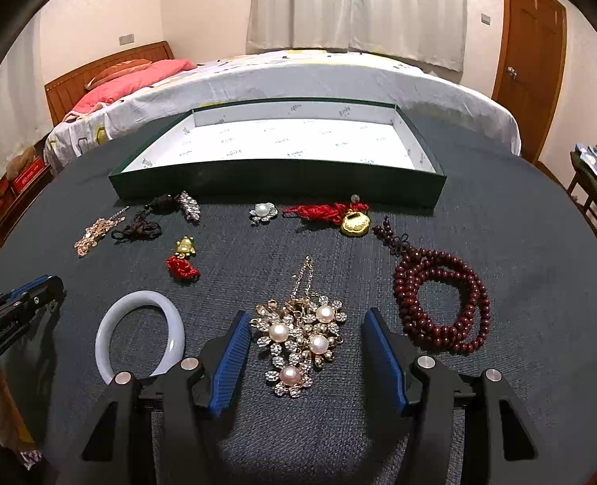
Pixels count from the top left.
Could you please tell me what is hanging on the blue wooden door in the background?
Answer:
The door is brown rather than blue, and nothing appears to be hanging on it.
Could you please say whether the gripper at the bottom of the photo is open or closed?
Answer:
The gripper is open, with a gap between its fingers.
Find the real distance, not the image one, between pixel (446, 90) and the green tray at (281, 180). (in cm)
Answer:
In the real scene, pixel (446, 90) and the green tray at (281, 180) are separated by 53.4cm, point to point.
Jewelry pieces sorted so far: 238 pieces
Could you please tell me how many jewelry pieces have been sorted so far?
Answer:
238 pieces
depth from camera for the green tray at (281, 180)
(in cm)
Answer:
The distance between the camera and the green tray at (281, 180) comes out to 18.5cm.
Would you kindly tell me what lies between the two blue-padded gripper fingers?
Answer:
A sparkly brooch-like ornament with pearl-like beads lies between the two blue-padded fingers.
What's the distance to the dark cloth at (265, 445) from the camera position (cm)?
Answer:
Looking through the camera, the dark cloth at (265, 445) is about 8.0cm away.
